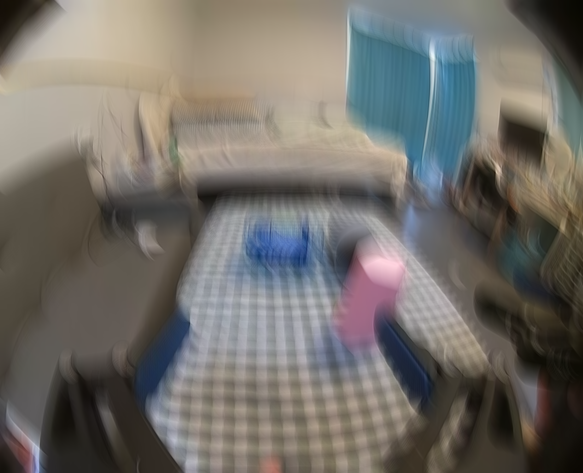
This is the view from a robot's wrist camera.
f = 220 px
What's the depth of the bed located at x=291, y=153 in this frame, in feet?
It's roughly 5.0 feet from the lens.
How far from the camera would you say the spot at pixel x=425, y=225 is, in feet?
I'd estimate 5.4 feet.
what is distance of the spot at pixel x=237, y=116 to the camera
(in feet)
It's roughly 5.1 feet from the lens.
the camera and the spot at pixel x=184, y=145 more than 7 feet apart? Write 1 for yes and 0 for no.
0
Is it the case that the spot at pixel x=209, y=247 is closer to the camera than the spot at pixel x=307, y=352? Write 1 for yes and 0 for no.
0
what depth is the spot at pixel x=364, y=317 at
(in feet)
The camera is 0.7 feet from the spot at pixel x=364, y=317.
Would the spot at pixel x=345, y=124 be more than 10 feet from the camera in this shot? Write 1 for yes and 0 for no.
0
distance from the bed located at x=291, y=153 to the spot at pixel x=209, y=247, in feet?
Roughly 4.5 feet.
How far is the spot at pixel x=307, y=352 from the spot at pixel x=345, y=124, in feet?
About 7.4 feet apart.
